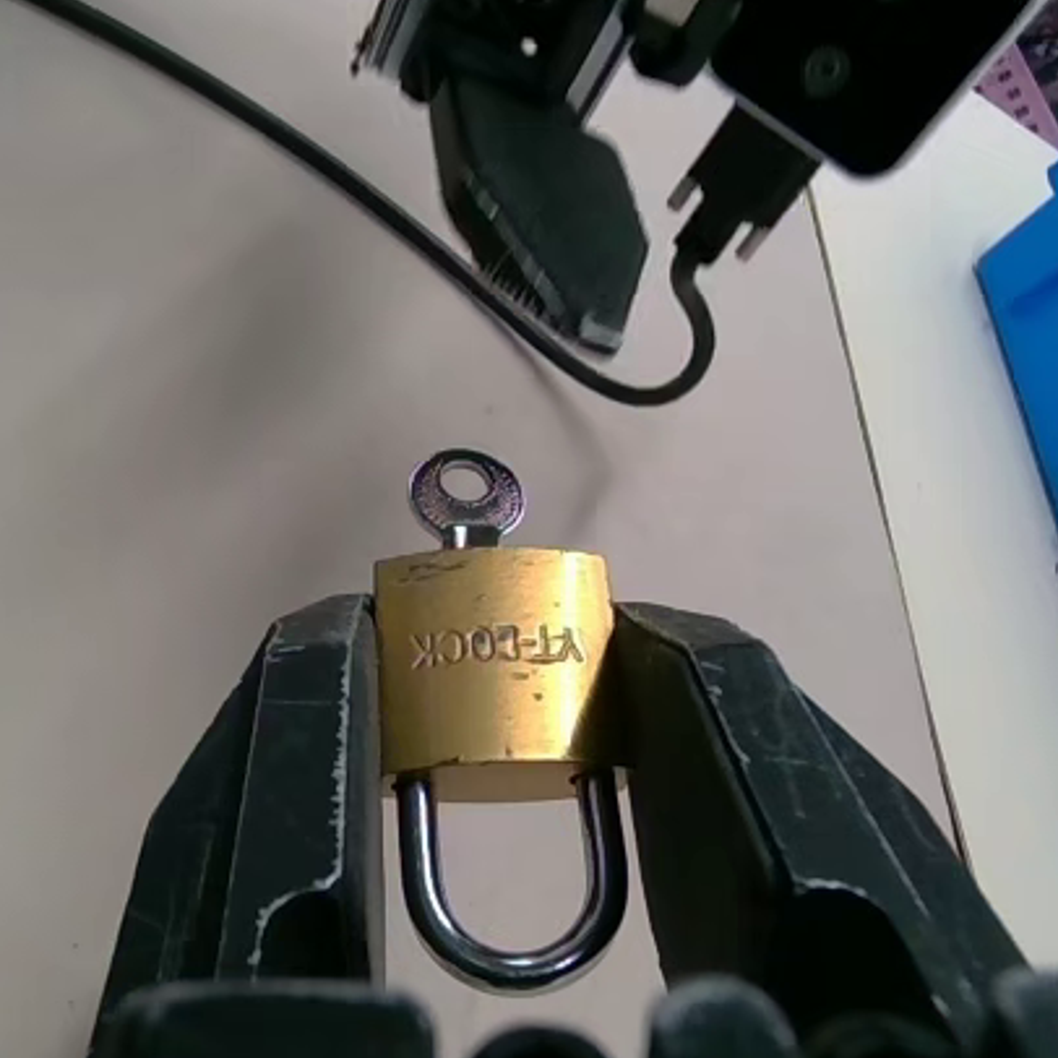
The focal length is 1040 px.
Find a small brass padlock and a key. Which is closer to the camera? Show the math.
Small brass padlock: at (491, 673), depth ≈ 9.4 cm
Key: at (467, 504), depth ≈ 11.5 cm
Comparison: 9.4 < 11.5
Answer: small brass padlock
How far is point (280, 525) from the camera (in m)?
0.23
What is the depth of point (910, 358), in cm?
43.2
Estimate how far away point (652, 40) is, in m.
0.18
